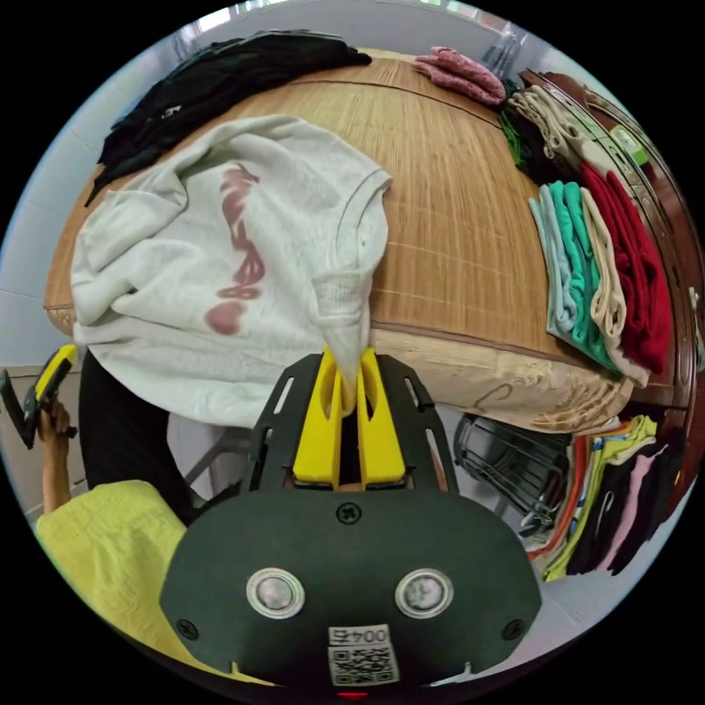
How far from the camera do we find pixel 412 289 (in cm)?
24.9

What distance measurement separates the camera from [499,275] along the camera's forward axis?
258 millimetres

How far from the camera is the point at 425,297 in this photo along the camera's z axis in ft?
0.820

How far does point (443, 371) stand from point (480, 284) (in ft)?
0.470

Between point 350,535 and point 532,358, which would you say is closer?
point 350,535

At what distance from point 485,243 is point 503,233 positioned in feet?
0.199

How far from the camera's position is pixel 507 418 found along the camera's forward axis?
35.6cm

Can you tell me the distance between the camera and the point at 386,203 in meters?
0.252

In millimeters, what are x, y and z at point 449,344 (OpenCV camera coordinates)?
(131, -16, 251)

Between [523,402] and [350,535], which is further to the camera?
[523,402]

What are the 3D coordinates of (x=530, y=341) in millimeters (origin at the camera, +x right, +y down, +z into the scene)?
(294, -25, 257)

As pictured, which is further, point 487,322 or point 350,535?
point 487,322

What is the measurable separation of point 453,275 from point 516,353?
157 mm

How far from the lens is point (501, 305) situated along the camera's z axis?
256mm

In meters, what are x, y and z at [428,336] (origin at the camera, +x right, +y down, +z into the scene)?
(0.100, -0.025, 0.250)

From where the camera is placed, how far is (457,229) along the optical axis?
25.7 centimetres

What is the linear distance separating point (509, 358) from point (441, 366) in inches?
4.75

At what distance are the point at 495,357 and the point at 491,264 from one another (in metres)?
0.145

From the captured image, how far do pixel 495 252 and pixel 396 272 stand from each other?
0.188 metres

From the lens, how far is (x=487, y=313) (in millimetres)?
255

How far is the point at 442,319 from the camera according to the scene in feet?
0.823
